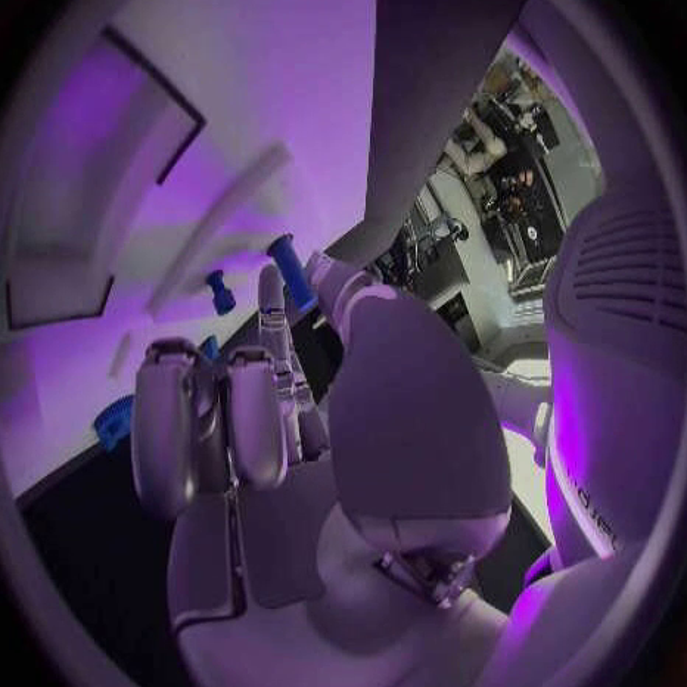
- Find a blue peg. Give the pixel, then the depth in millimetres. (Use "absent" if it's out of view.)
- <291, 274>, 125 mm
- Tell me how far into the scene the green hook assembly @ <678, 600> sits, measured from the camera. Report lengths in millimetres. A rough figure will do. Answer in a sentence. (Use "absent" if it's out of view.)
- absent
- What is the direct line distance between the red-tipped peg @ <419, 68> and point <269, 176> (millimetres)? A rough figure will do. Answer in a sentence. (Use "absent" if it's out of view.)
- absent
